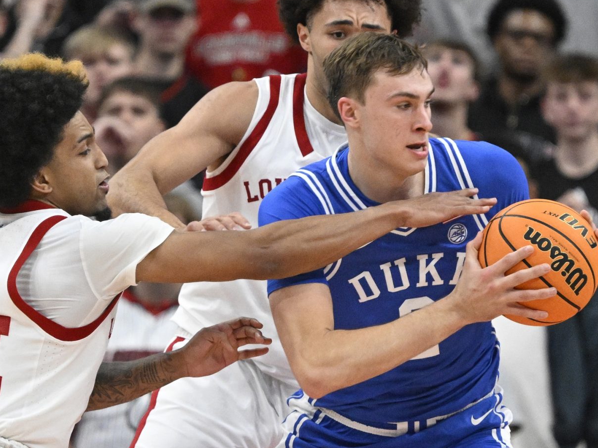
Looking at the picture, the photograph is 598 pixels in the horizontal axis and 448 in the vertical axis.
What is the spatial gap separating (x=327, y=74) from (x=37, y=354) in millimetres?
1889

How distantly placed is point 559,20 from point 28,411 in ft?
33.0

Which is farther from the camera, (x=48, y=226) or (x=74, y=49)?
(x=74, y=49)

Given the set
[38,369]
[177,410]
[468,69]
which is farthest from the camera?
[468,69]

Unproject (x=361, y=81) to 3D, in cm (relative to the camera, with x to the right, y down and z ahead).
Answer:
(21, -48, 884)

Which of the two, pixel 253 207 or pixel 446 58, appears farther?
pixel 446 58

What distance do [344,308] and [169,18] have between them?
29.6 ft

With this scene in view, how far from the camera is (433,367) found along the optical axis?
9.10 m

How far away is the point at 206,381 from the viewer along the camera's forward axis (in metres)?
10.3

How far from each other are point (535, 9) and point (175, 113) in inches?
99.2

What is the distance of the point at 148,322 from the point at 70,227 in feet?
20.4

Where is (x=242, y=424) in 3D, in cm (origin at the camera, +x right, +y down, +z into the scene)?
(-22, 78, 1021)

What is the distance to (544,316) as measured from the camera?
8.10 m

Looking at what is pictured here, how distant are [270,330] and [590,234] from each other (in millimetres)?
2210

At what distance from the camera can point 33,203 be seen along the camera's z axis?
824 cm

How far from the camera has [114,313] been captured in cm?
844

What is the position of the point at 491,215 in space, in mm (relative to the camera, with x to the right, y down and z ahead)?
(662, -28, 8972)

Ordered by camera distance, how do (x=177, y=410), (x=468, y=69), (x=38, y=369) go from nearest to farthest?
1. (x=38, y=369)
2. (x=177, y=410)
3. (x=468, y=69)

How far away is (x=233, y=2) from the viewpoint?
60.1 ft

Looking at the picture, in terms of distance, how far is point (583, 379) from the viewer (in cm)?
1411

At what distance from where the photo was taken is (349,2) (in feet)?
33.2

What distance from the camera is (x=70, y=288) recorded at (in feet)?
25.8

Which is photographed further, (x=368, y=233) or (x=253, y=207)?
(x=253, y=207)
